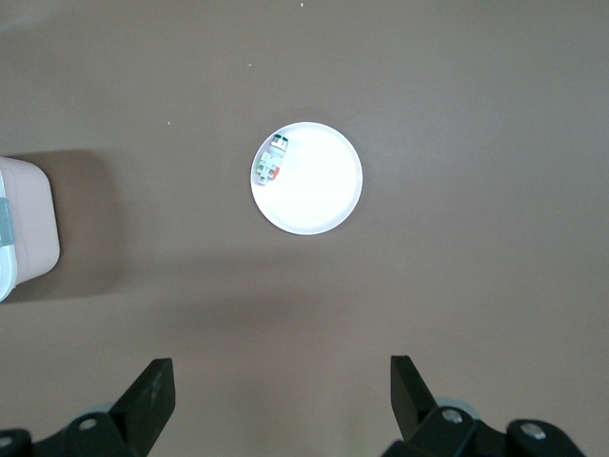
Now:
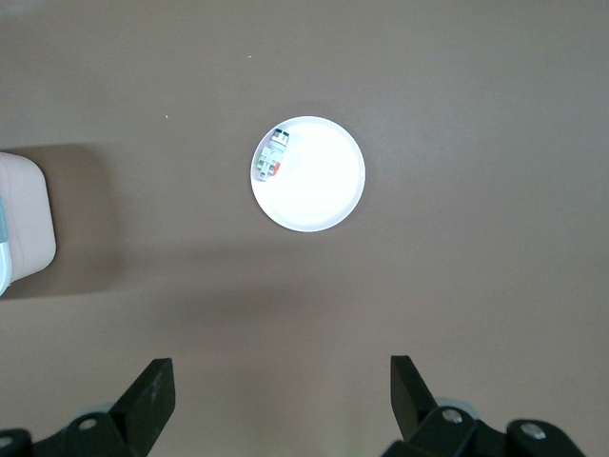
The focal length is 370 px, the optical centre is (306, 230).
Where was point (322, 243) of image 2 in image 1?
[320, 246]
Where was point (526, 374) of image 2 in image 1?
[523, 375]
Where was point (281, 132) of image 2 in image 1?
[280, 138]
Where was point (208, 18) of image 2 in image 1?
[210, 28]
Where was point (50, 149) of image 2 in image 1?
[56, 155]
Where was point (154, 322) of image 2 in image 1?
[156, 324]
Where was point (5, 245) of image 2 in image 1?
[11, 248]
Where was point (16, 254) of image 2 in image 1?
[22, 257]
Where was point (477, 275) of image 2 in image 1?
[473, 277]
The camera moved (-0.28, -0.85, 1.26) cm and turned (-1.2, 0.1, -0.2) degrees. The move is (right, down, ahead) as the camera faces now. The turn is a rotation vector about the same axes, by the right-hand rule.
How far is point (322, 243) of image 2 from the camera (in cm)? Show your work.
In image 1: (320, 246)
Lens distortion: small
With the camera's turn undone = (320, 246) rotated by (1.2, -0.1, 0.2) degrees = (319, 238)
Disparity in y = 238 - 243 = -5 px, too small to triangulate
Estimated depth ≈ 62.2 cm
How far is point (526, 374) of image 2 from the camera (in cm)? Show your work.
In image 1: (523, 375)
Lens distortion: small
With the camera's turn undone = (523, 375) rotated by (1.2, -0.1, 0.2) degrees = (520, 367)
Disparity in y = 367 - 374 = -7 px, too small to triangulate
Estimated depth ≈ 63.9 cm
